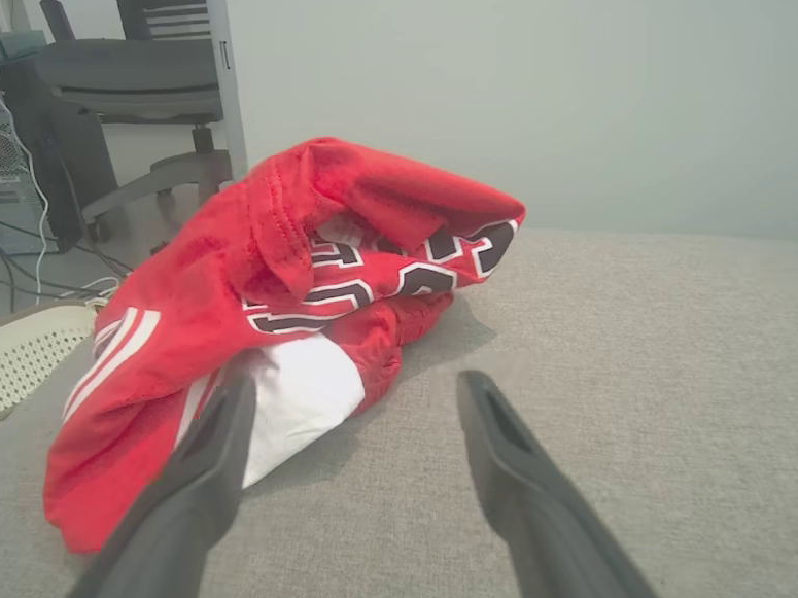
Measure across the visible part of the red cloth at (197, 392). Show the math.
Actual size: about 22.1 cm
Edges: (59, 527), (430, 167)
Apparent size = sqrt((430 - 59)^2 + (527 - 167)^2) = 517 px
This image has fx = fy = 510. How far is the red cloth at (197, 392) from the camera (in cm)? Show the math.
Depth = focal length * actual size / apparent size = 510 * 22.1 / 517 = 21.8 cm
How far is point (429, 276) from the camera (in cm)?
25.9
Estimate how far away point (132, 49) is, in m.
0.878
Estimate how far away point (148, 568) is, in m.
0.069
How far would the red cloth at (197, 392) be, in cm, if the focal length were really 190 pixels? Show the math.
Depth = focal length * actual size / apparent size = 190 * 22.1 / 517 = 8.1 cm
